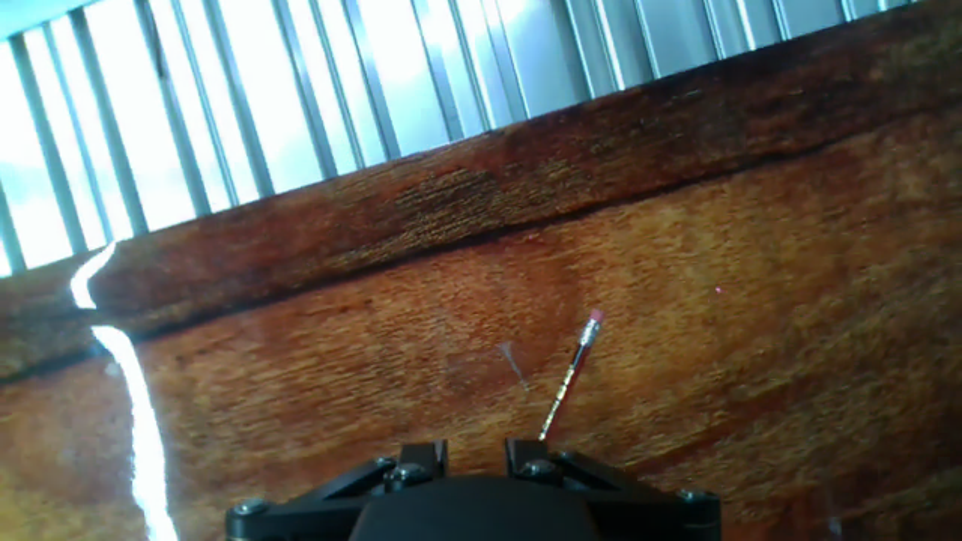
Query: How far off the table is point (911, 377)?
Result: 0.0 centimetres
